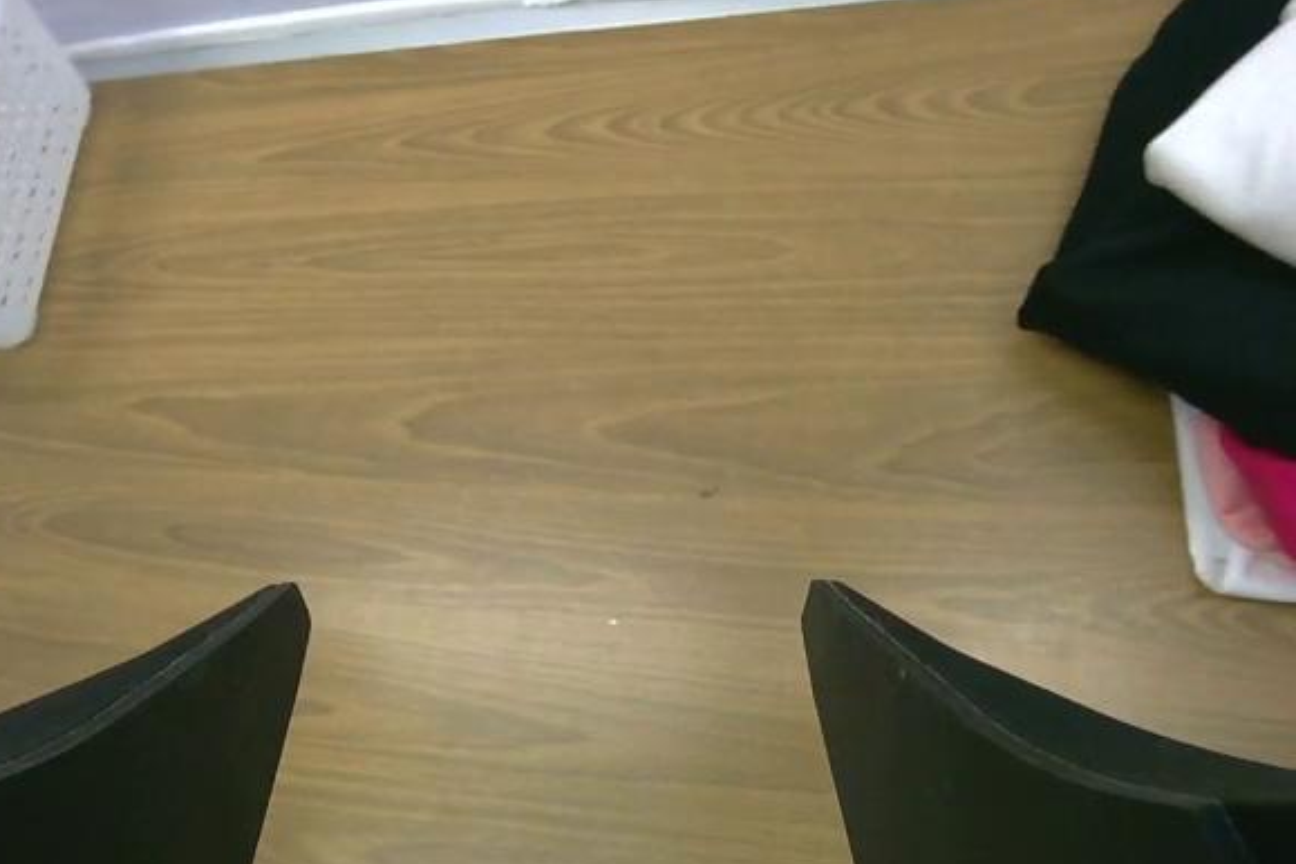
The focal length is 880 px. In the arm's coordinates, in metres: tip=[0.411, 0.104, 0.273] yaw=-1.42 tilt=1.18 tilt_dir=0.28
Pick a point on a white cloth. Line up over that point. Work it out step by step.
White cloth: at (1223, 157)
Going straight down, the gripper lands at: (744, 689)
Offset right in the image ≈ 0.173 m
Offset up in the image ≈ 0.152 m
Image right, in the arm's axes = (cos(yaw), sin(yaw)) = (cos(-1.42), sin(-1.42)) = (0.150, -0.989)
Image up, in the arm's axes = (-sin(yaw), cos(yaw)) = (0.989, 0.150)
Move = offset right × image right + offset up × image up = 0.173 × (0.150, -0.989) + 0.152 × (0.989, 0.150) = (0.176, -0.148) m
Target = tip + move = (0.411, 0.104) + (0.176, -0.148) = (0.587, -0.044) m
Distance to move = √(0.176² + (-0.148)²) = 0.230 m
Lined up before the move (within 0.02 m)? 0.230 ≥ 0.02, so no
